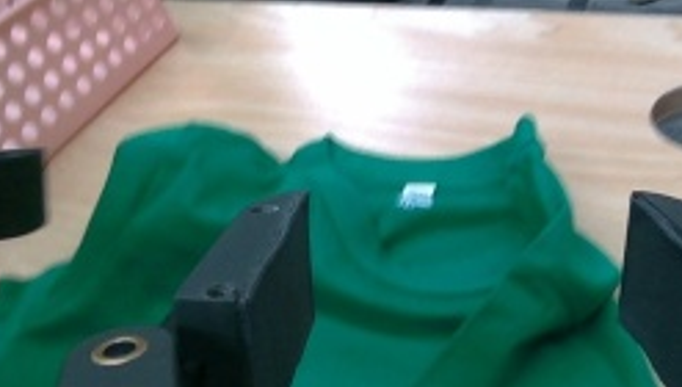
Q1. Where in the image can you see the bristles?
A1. I don't see the bristles anywhere in the frame.

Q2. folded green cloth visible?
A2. yes

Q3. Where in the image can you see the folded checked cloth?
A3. I'd need a view that shows the folded checked cloth, and this one doesn't.

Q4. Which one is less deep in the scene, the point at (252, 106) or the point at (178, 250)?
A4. The point at (178, 250) is nearer.

